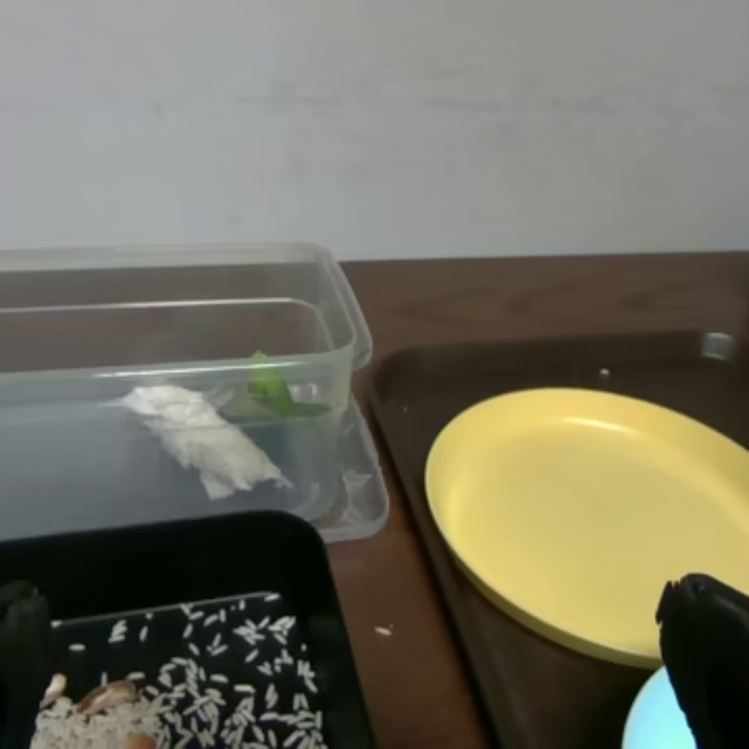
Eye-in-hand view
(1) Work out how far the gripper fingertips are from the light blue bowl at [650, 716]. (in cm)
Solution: 16.3
